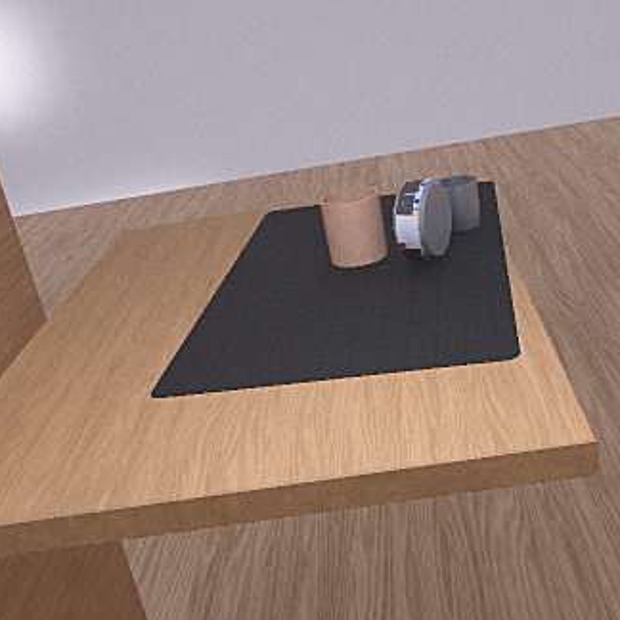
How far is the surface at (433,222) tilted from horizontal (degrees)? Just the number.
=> 90
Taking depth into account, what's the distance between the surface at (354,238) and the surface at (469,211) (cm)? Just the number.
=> 14.9
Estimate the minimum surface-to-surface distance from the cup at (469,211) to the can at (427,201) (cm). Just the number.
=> 3.9
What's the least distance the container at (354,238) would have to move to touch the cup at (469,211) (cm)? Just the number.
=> 7.5
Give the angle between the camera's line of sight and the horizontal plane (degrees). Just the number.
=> 21
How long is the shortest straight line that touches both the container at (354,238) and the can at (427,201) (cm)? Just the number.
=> 3.5
